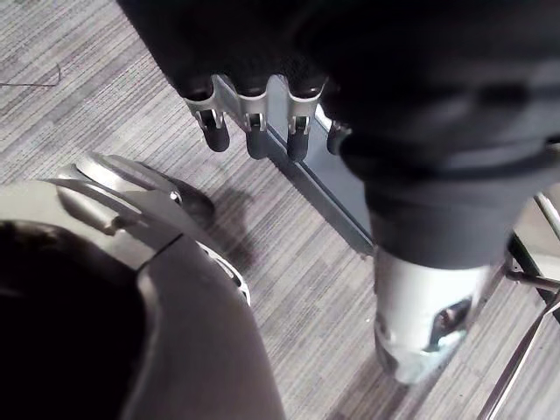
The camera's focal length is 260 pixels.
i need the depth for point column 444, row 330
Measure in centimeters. Approx. 8.9 centimeters.
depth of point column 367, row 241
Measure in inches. Approx. 20.7 inches.
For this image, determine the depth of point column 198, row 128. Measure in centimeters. Approx. 53.1 centimeters.
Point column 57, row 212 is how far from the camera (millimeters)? Approx. 161 millimeters.
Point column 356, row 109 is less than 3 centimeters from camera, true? No.
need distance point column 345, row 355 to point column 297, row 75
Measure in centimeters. Approx. 67.7 centimeters.
